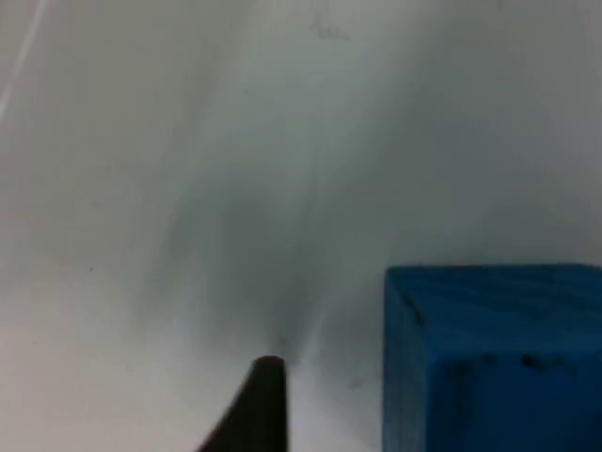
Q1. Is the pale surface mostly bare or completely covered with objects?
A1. Mostly bare

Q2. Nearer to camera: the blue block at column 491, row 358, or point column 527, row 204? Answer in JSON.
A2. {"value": "blue block at column 491, row 358"}

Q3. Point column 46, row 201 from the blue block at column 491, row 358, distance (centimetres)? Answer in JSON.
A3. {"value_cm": 10.1}

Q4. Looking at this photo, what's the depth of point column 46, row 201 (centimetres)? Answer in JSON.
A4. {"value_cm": 13.2}

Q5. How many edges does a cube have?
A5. A cube has twelve edges.

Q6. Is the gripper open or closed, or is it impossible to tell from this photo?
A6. Impossible to tell

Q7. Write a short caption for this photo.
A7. Blue block on a pale surface

